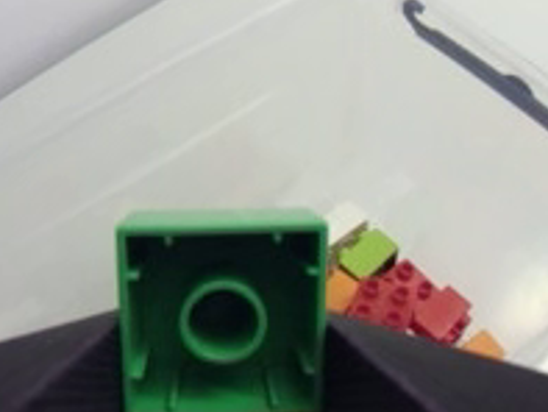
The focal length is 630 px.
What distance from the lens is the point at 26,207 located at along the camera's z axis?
241 millimetres

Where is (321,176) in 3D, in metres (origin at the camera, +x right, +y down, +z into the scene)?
(0.026, -0.016, 0.344)

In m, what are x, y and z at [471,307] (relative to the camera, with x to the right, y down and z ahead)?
(0.109, 0.057, 0.334)

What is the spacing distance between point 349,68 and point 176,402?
23.4cm

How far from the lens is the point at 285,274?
0.351 ft

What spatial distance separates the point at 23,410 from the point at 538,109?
0.782 feet

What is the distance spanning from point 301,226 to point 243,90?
0.608 feet

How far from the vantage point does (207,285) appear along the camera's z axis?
0.100 meters

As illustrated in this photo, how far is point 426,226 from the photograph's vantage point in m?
0.347

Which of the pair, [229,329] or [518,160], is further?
[518,160]

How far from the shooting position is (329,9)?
0.916ft

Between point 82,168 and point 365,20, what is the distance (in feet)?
0.483

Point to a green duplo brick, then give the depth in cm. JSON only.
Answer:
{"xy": [223, 307], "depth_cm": 10.9}

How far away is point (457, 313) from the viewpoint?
327mm

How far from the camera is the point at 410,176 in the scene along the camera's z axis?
1.105 feet

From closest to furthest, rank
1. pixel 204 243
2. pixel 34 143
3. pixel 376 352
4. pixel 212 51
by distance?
1. pixel 376 352
2. pixel 204 243
3. pixel 34 143
4. pixel 212 51

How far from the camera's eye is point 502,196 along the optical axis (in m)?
0.288
